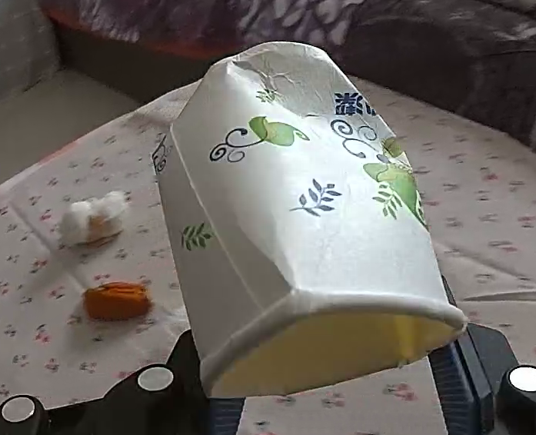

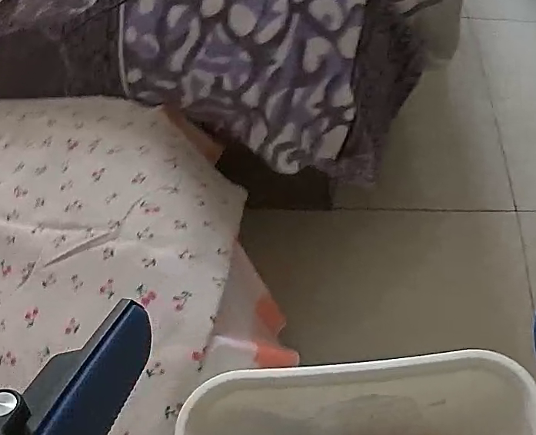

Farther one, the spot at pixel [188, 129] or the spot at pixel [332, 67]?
The spot at pixel [188, 129].
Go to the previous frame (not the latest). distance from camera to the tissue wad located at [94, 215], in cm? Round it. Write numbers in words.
Thirty-nine centimetres.
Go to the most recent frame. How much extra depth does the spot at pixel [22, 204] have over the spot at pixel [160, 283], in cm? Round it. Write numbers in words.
Seven centimetres.
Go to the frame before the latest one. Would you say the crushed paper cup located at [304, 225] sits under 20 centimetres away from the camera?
Yes.
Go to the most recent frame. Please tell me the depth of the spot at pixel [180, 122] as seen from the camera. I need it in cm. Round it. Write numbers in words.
Fifty-four centimetres.
